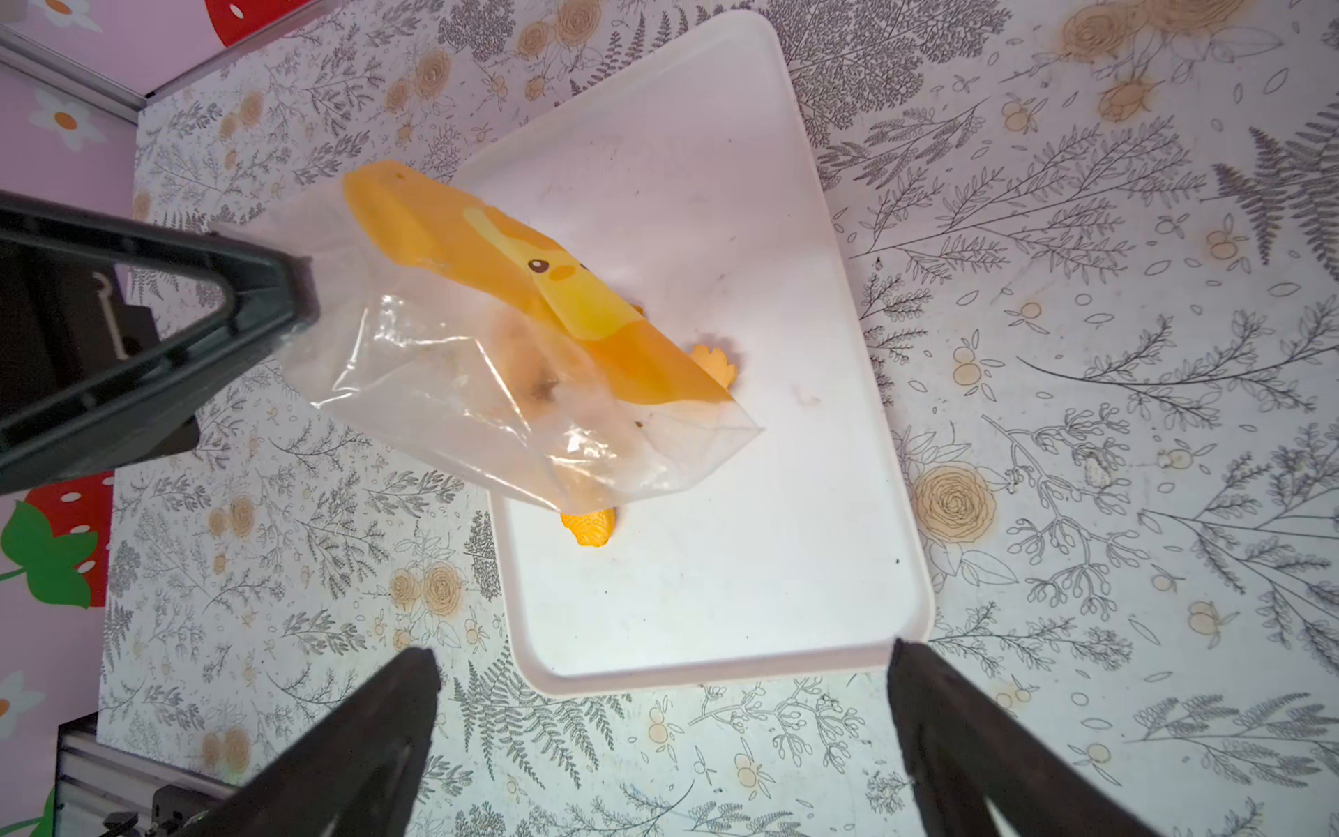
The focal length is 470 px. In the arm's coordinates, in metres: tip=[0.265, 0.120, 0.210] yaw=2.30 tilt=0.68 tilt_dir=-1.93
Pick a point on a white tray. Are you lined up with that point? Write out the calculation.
White tray: pixel (760, 573)
Spot straight below the gripper: (781, 545)
Offset right in the image ≈ -0.013 m
Offset up in the image ≈ -0.017 m
Image right, in the arm's axes = (cos(yaw), sin(yaw)) = (cos(2.30), sin(2.30)) = (-0.666, 0.746)
Image up, in the arm's axes = (-sin(yaw), cos(yaw)) = (-0.746, -0.666)
Move = offset right * image right + offset up * image up = -0.013 * (-0.666, 0.746) + (-0.017) * (-0.746, -0.666) = (0.021, 0.002) m
Target = tip + move = (0.265, 0.120) + (0.021, 0.002) = (0.286, 0.122) m
Distance to move = sqrt(0.021^2 + 0.002^2) = 0.021 m
Lined up (within 0.02 m)? 0.021 >= 0.02, so no
